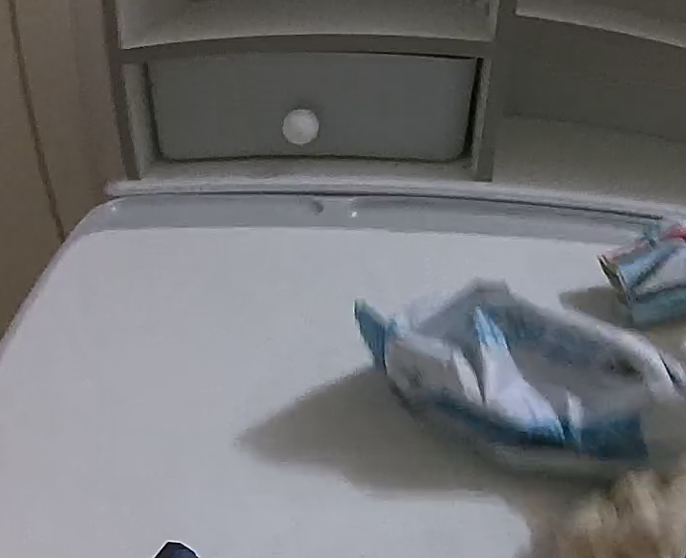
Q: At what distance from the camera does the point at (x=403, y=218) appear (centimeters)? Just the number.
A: 36.8
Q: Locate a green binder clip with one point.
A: Not in frame.
